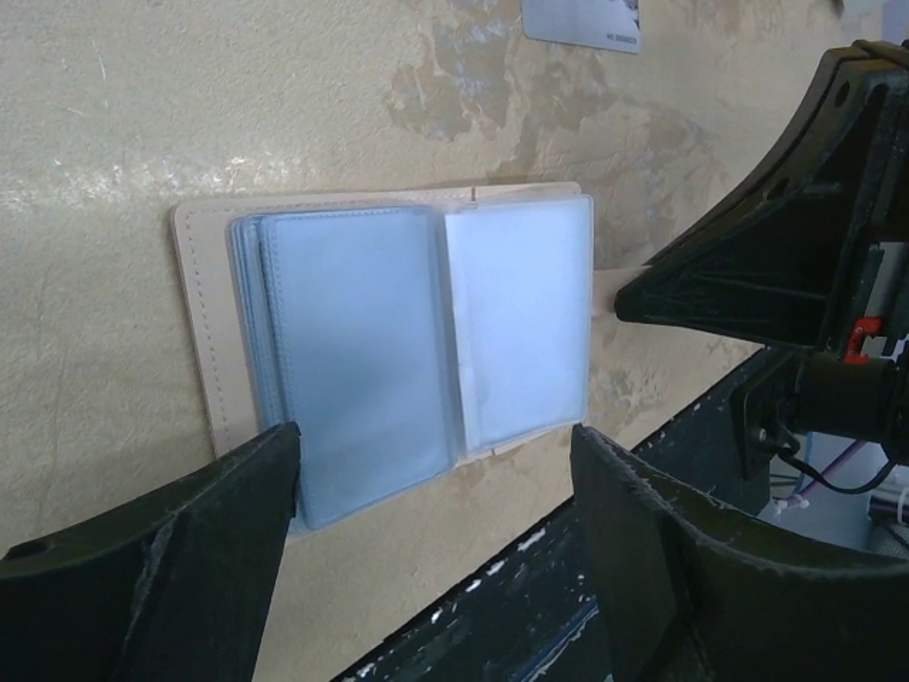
How far must the jaws travel forward to reach the level of the pale silver credit card at x=607, y=24, in cm?
Answer: 19.7
Operator check: the pale silver credit card at x=607, y=24 left or right of TCP?
Answer: right
